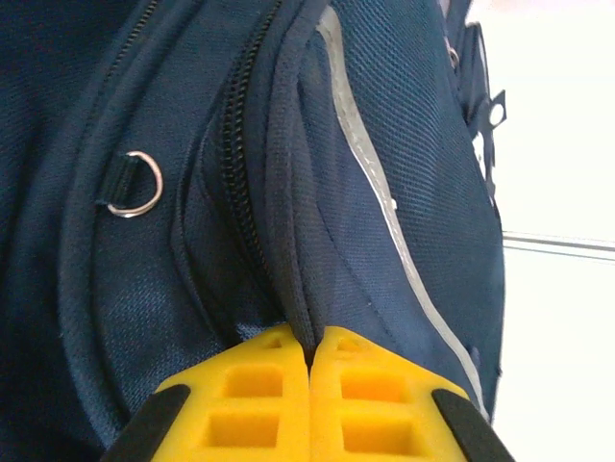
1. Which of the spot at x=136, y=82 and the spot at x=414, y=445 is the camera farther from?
The spot at x=136, y=82
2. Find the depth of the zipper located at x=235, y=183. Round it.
8 cm
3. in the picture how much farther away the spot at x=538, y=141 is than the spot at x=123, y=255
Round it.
47 cm
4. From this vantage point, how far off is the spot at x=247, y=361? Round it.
7 cm
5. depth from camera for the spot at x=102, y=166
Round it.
9 cm
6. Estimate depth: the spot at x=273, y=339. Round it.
8 cm
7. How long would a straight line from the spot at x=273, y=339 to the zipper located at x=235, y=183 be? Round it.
4 cm
